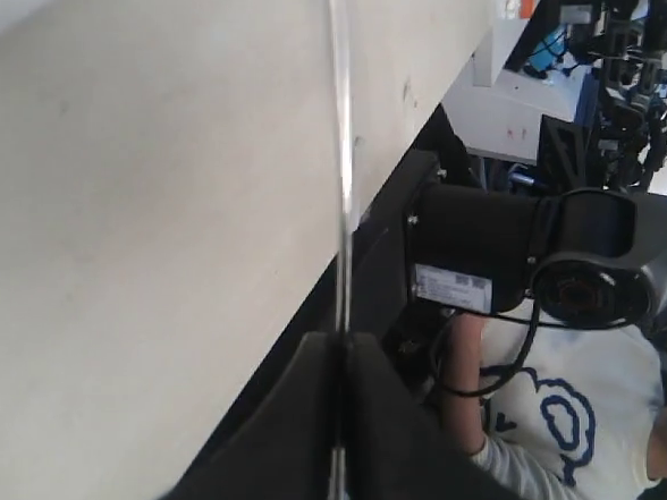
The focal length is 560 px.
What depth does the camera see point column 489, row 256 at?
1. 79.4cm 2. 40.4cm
2.
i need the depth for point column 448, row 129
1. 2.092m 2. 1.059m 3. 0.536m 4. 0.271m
2.
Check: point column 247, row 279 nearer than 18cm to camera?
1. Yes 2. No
2.
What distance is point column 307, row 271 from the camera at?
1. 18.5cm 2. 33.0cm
2.
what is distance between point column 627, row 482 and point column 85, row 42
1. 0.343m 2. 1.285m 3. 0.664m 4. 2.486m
2.
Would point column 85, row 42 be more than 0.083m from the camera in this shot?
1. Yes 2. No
1.
